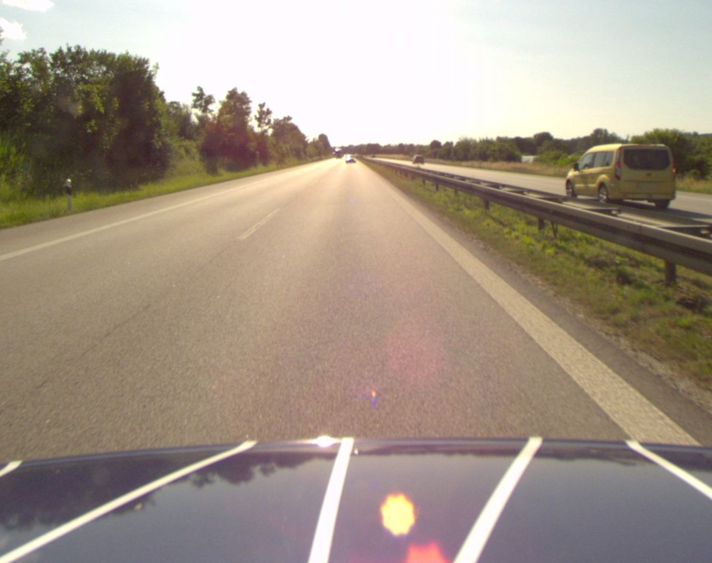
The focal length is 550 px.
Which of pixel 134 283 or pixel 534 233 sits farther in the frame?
pixel 534 233

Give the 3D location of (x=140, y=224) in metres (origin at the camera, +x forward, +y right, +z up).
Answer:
(14.25, -5.59, 1.51)

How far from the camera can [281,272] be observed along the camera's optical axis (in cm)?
806

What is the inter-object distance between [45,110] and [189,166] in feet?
42.9

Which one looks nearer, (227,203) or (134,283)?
(134,283)

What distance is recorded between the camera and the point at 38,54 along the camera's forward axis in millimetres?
26824

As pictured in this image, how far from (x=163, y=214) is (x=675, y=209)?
44.0ft

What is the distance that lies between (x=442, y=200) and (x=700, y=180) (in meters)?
7.07

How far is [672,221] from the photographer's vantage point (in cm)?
1254

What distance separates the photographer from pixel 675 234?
11.4 m

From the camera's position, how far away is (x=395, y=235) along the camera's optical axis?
11.0 meters

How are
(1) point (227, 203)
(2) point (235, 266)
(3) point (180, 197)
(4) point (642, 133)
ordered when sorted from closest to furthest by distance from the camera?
(2) point (235, 266) → (1) point (227, 203) → (3) point (180, 197) → (4) point (642, 133)

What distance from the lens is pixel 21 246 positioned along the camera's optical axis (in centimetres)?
1118

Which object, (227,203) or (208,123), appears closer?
(227,203)

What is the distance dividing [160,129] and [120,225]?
67.1 feet

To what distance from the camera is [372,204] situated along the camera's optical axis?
17.7 metres

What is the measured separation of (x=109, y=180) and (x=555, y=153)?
59197 millimetres

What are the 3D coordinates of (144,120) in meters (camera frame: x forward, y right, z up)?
(29.69, -11.94, 8.96)

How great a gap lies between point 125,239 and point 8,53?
40.3ft

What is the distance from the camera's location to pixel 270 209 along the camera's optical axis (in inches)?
671

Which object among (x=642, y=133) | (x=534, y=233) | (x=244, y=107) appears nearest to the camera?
(x=534, y=233)

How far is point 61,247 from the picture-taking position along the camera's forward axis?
1090cm

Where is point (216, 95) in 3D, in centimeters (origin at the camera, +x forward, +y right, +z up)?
(5648, -1510, 1979)
